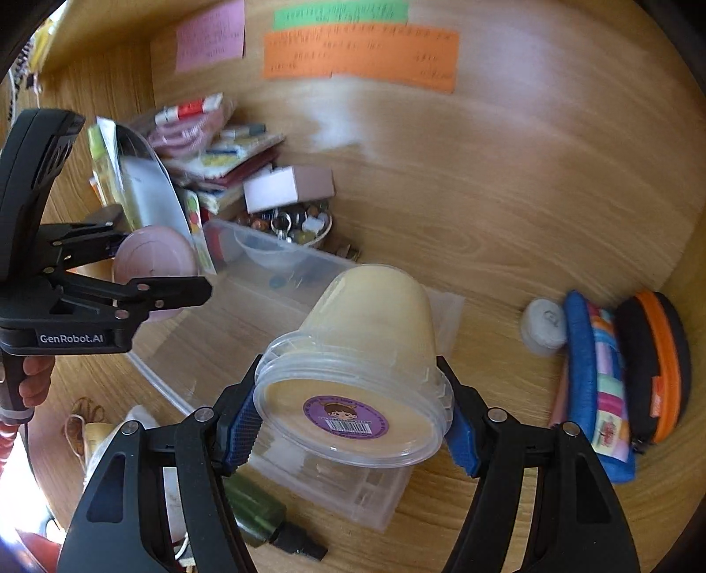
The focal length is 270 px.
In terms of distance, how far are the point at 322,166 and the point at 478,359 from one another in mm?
265

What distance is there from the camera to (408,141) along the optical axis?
229 millimetres

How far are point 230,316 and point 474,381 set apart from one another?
25.0cm

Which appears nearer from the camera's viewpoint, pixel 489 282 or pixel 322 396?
pixel 322 396

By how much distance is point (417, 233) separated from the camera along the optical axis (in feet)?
0.958

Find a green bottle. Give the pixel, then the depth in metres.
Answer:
[260,511], 0.115 metres

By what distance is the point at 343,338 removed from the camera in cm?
7.8

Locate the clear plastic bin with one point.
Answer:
(283,265)

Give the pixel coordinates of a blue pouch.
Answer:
(596, 379)

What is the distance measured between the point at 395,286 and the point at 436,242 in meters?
0.202

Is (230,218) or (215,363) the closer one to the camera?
(215,363)

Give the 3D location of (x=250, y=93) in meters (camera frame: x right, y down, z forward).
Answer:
(-0.119, -0.240, 0.247)

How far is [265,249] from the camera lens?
249mm

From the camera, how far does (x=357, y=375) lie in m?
0.069

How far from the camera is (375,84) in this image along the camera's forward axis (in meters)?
0.200

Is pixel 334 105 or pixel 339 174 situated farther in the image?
pixel 339 174

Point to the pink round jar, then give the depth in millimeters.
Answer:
(152, 256), 133 millimeters

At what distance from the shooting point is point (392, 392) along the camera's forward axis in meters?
0.068

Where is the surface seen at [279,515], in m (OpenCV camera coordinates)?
(-0.042, 0.136, 0.121)

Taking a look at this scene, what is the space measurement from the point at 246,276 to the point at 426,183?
223 mm

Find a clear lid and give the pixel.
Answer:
(353, 374)

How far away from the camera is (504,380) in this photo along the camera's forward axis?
0.225 meters
